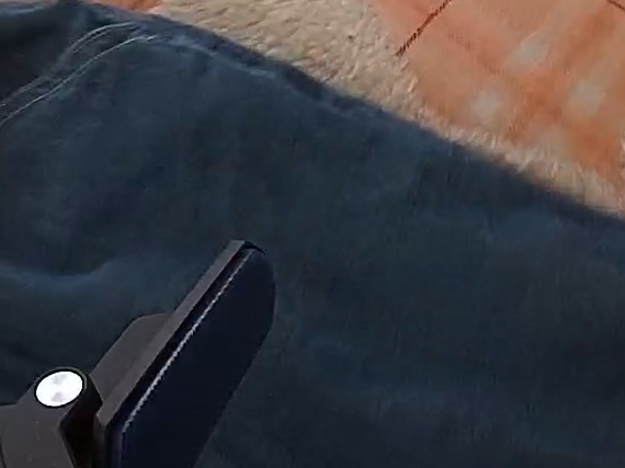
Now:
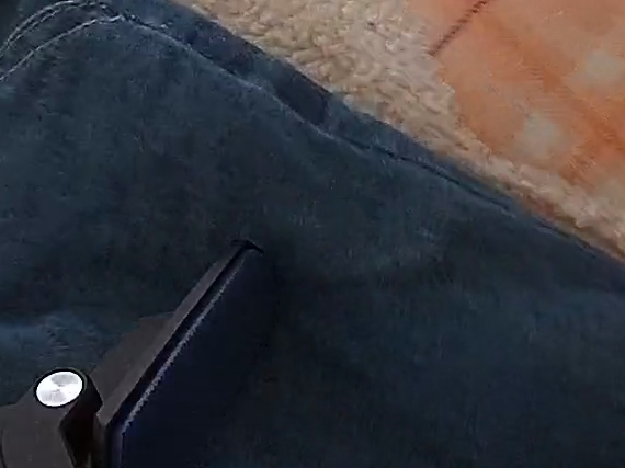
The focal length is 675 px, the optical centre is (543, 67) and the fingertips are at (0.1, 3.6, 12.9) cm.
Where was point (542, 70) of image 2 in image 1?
[484, 59]
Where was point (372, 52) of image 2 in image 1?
[352, 56]
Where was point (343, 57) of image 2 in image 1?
[331, 62]
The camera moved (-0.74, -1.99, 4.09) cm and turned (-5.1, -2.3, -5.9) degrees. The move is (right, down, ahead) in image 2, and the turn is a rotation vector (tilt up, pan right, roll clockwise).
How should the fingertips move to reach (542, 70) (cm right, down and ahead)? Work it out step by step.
Match in image 1: (484, 59)
Lens distortion: small
Corrected for the turn = (484, 59) rotated by (5.1, 2.3, 5.9) degrees = (515, -6)
Disparity in y = -6 - 70 = -76 px
Pixels from centre = -6 - 67 = -73 px
Depth = (focal length * move down - pixels from centre * move ahead) / disparity = (675 * (-1.99) - (-73) * 4.09) / (-76) = (-1343.25 - (-298.57)) / (-76) = -1044.68 / (-76) = 13.7 cm
Right of the camera = (x - centre x) * depth / focal length = (542 - 543) * 13.7 / 675 = 0.0 cm
Down from the camera = (y - centre y) * depth / focal length = (70 - 67) * 13.7 / 675 = 0.1 cm
Offset = (right, down, depth) - fingertips = (0.0, 0.1, 13.7) - (0.1, 3.6, 12.9) = (-0.1, -3.5, 0.8) cm
If I closed now, would that point be between the fingertips? no
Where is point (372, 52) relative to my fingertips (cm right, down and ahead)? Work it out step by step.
Match in image 1: (352, 56)
Lens distortion: small
Corrected for the turn = (352, 56) rotated by (5.1, 2.3, 5.9) degrees = (385, -22)
Disparity in y = -22 - 52 = -74 px
Pixels from centre = -22 - 67 = -89 px
Depth = (focal length * move down - pixels from centre * move ahead) / disparity = (675 * (-1.99) - (-89) * 4.09) / (-74) = (-1343.25 - (-364.01)) / (-74) = -979.24 / (-74) = 13.2 cm
Right of the camera = (x - centre x) * depth / focal length = (372 - 543) * 13.2 / 675 = -3.3 cm
Down from the camera = (y - centre y) * depth / focal length = (52 - 67) * 13.2 / 675 = -0.3 cm
Offset = (right, down, depth) - fingertips = (-3.3, -0.3, 13.2) - (0.1, 3.6, 12.9) = (-3.4, -3.9, 0.3) cm
If I closed now, would that point be between the fingertips? no
